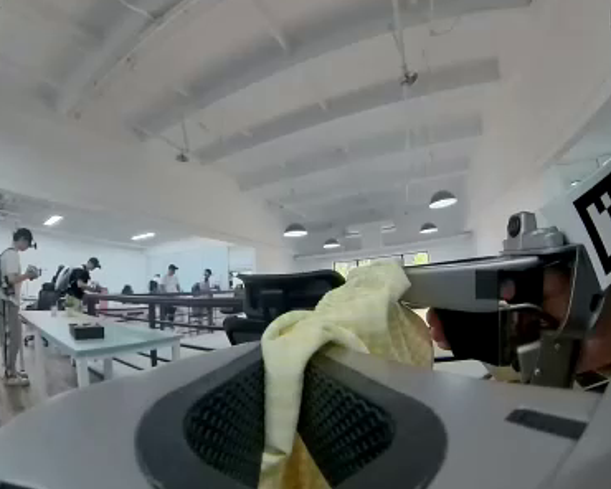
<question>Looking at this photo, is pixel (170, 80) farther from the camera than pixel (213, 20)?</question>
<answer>yes</answer>
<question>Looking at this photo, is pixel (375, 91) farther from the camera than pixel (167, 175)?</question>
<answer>no</answer>
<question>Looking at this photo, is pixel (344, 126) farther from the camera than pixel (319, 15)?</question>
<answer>yes</answer>
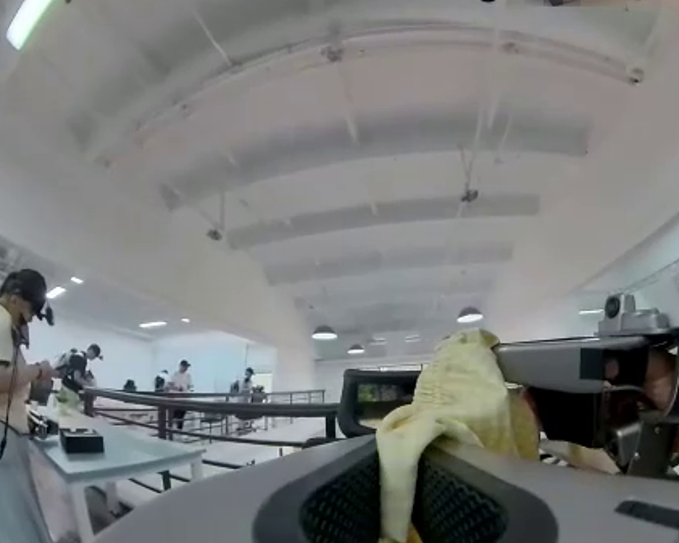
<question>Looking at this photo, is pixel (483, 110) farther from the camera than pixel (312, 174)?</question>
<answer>no</answer>
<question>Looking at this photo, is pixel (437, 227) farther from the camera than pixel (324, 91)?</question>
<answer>yes</answer>
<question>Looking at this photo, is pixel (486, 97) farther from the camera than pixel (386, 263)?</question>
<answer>no</answer>
